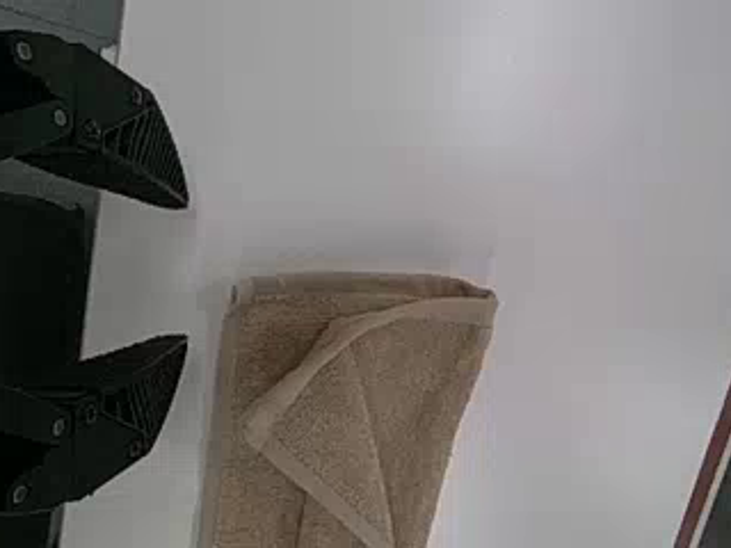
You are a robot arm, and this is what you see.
**How far is pixel (608, 199) from where the picture was taken?**
13.7 inches

**What's the distance from my viewpoint to pixel (563, 160)?**
12.5 inches

**how far away is pixel (380, 387) from pixel (215, 108)**
6.3 inches

